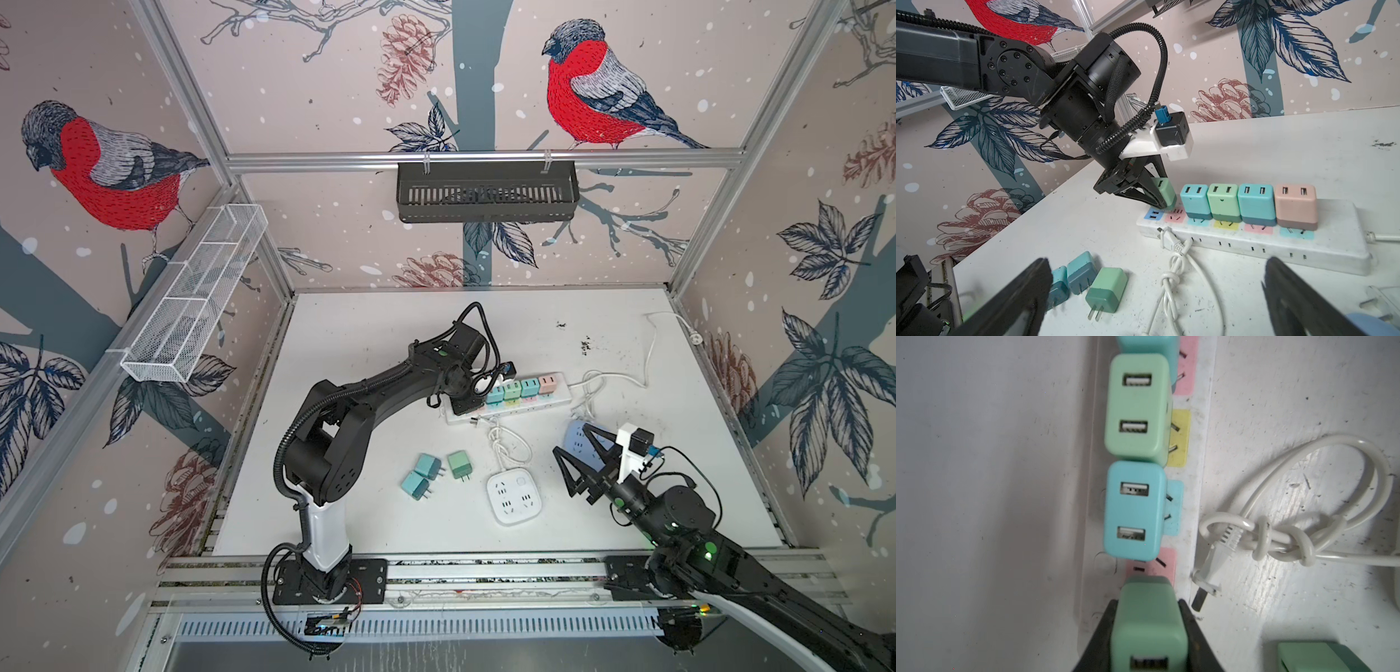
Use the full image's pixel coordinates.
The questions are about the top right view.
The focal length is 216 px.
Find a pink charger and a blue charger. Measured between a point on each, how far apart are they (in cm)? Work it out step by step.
Pink charger: at (1295, 206), depth ≈ 24.4 cm
Blue charger: at (1195, 201), depth ≈ 31.5 cm
Offset across the image ≈ 10.1 cm
Depth offset = 31.5 − 24.4 = 7.1 cm
Straight-line distance = √(offset across the image² + depth offset²) = √(10.1² + 7.1²) = 12.3 cm
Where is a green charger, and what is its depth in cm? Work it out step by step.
Position in the image: (1221, 200)
Edges: (1222, 183), (1225, 220)
Apparent size = √((1225 − 1222)² + (220 − 183)²) = 37 px
Real size ≈ 5.0 cm
Depth = focal length × real size ÷ apparent size = 216 × 5.0 ÷ 37 = 29.2 cm
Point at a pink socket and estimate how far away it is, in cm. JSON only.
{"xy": [1175, 217], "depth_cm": 35.4}
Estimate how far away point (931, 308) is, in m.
0.412
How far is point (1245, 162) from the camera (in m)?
0.461
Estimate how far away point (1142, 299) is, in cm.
28.9
